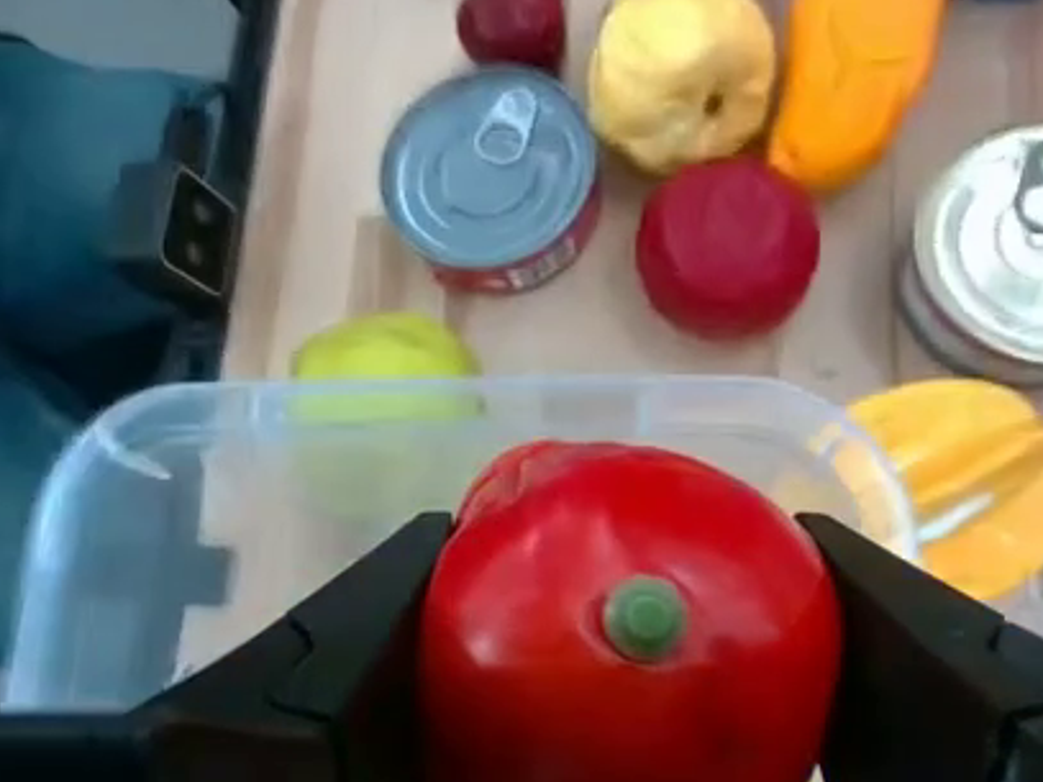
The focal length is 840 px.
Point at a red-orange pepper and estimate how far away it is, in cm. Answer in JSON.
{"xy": [629, 642], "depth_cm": 7.2}
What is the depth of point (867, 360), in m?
0.311
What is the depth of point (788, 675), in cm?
7.6
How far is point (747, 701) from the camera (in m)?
0.074
